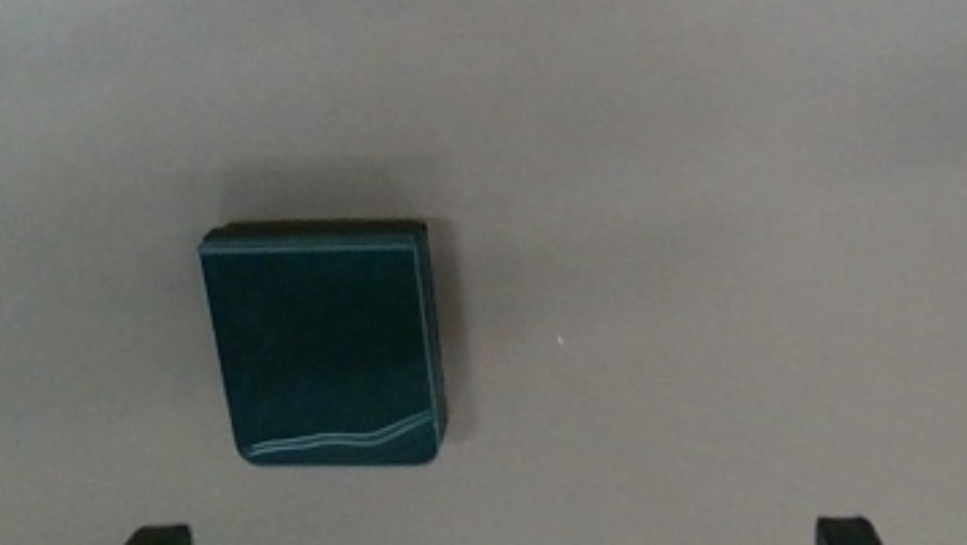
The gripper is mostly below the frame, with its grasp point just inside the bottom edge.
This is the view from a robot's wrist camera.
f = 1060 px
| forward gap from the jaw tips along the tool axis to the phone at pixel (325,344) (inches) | 7 |
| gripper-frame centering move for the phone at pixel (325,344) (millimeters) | left 67; down 20 |
